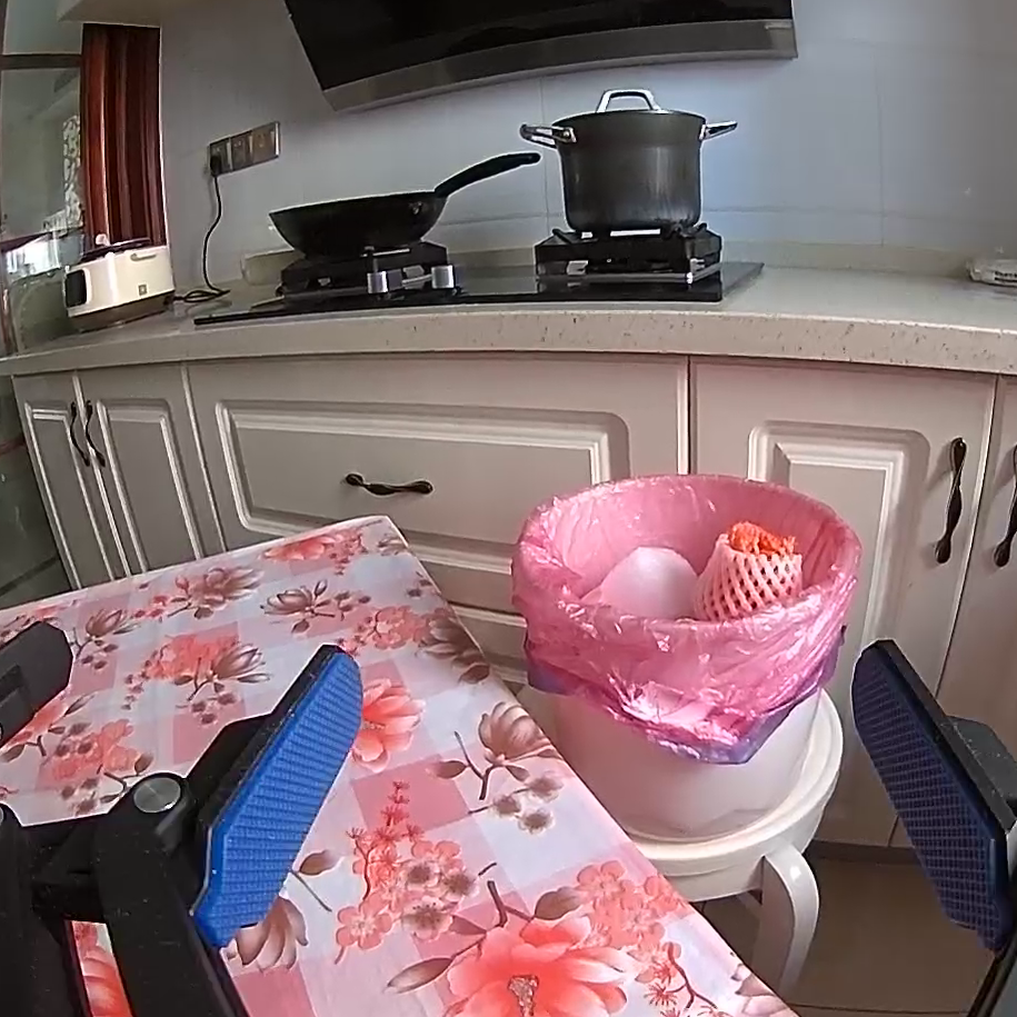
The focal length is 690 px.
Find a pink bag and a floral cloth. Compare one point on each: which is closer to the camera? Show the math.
Pink bag: pixel (705, 689), depth ≈ 39.3 cm
Floral cloth: pixel (470, 980), depth ≈ 23.9 cm
Depths: 23.9 < 39.3
Closer to the camera: floral cloth
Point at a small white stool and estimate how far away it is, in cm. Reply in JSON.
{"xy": [760, 855], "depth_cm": 47.9}
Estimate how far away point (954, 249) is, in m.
1.016
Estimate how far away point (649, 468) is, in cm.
70.4
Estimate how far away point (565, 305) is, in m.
0.683
